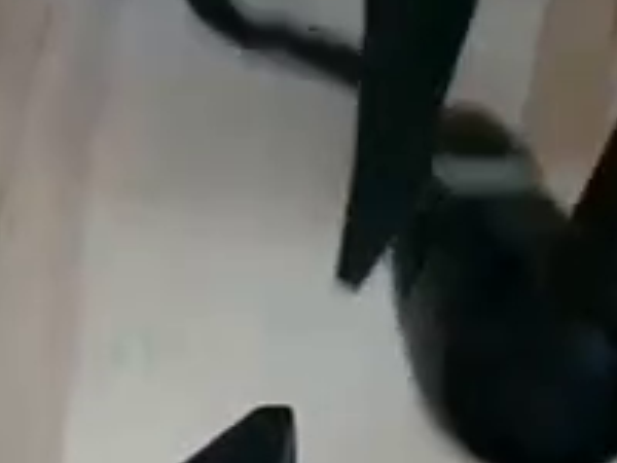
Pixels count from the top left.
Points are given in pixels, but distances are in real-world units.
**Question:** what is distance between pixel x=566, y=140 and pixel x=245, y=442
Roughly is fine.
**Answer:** about 148 millimeters

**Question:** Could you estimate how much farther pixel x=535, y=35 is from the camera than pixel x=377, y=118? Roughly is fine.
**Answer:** about 75 millimeters

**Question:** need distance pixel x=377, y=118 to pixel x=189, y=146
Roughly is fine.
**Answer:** about 85 millimeters

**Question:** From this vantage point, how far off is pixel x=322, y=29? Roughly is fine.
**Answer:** about 217 millimeters

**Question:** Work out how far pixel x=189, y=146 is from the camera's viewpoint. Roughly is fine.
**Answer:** about 220 millimeters

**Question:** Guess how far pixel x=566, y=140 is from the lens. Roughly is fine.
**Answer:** about 221 millimeters

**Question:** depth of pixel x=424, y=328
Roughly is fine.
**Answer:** about 121 millimeters

